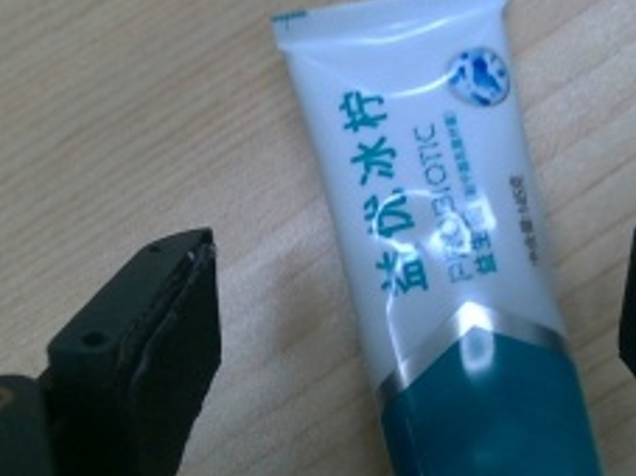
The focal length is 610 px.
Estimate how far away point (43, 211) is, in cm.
13.5
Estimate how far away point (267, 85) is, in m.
0.130
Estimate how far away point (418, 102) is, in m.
0.111
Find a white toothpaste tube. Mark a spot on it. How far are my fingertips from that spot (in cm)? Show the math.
Where the fingertips would meet: at (407, 272), depth ~ 11.4 cm
White toothpaste tube: at (399, 63), depth ~ 11.4 cm
Forward = object depth - fingertip depth = 11.4 - 11.4 = 0.0 cm
Right of the fingertips ~ -0.2 cm
Down from the fingertips ~ -3.9 cm
Total distance = sqrt(forward**2 + right**2 + down**2) = sqrt(0.0**2 + (-0.2)**2 + (-3.9)**2) = 3.9 cm
